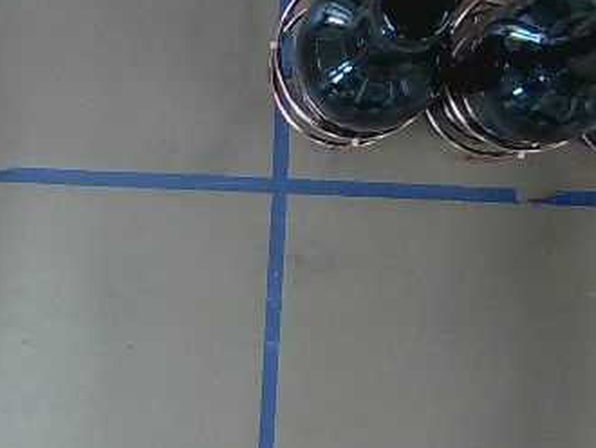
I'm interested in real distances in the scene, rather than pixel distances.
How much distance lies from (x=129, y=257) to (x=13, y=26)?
16.6 cm

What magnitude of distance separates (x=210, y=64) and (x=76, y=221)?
0.437 ft

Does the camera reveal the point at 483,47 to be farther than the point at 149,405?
No

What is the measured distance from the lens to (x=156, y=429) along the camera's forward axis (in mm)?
543

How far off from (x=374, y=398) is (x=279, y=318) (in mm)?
82

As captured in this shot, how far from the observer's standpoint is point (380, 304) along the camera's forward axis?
0.546 meters

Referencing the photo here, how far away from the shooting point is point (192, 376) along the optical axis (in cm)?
54.3

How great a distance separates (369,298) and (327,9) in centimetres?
22.3

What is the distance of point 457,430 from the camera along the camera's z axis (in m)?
0.551

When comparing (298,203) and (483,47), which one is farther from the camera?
(298,203)

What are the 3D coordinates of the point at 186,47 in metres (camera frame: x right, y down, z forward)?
(-0.071, -0.113, 0.535)

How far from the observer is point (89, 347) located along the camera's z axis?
53.9 centimetres

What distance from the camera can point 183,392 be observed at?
0.543 meters

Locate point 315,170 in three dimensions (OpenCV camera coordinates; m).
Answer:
(0.011, -0.034, 0.541)

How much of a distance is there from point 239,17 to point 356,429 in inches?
10.96

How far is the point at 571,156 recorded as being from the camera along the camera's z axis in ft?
1.798

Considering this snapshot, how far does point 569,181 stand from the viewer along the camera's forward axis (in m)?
0.549

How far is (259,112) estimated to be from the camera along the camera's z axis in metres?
0.538

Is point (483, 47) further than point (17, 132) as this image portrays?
No

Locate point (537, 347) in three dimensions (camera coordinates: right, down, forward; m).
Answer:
(0.156, 0.081, 0.552)

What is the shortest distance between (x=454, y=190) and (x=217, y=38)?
181 mm
